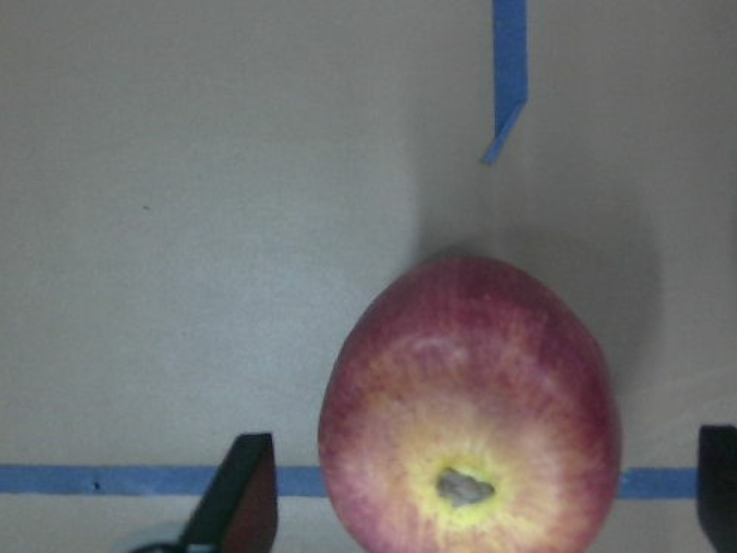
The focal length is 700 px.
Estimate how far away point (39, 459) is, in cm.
22.6
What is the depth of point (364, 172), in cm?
21.0
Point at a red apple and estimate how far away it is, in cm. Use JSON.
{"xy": [468, 429], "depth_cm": 15.4}
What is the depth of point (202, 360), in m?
0.219
